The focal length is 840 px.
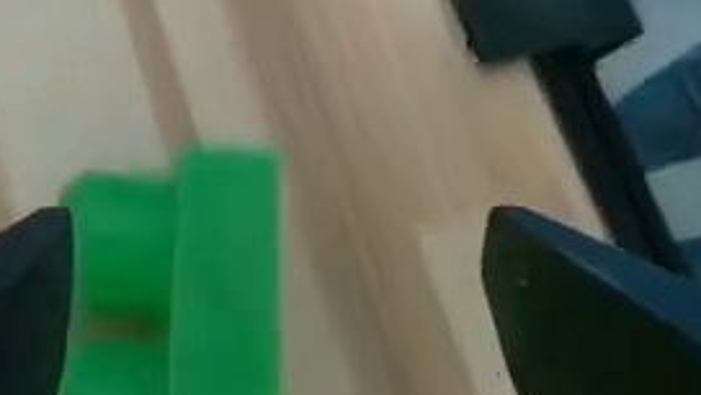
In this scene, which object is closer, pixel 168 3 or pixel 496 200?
pixel 168 3

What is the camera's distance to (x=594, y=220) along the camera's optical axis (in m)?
0.22

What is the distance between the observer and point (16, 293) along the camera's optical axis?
0.08 meters

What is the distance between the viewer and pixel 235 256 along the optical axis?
14.0 cm

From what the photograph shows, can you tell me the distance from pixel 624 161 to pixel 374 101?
73mm

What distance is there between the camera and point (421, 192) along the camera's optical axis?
20.2 cm

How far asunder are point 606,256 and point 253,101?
4.27 inches

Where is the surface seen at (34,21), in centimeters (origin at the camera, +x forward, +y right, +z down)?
(16.9, -6.8, -3.7)

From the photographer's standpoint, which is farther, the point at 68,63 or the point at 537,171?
the point at 537,171

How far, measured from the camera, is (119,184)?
5.85 inches

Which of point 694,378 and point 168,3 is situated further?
point 168,3

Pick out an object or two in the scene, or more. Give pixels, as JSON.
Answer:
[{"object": "brick", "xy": [171, 339]}]

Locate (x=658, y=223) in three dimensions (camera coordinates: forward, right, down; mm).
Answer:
(232, 78, 6)

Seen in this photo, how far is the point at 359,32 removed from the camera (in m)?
0.21

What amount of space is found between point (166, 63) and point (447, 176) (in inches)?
2.85

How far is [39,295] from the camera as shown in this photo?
0.285 ft

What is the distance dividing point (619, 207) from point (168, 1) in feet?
0.41

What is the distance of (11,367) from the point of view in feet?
0.26
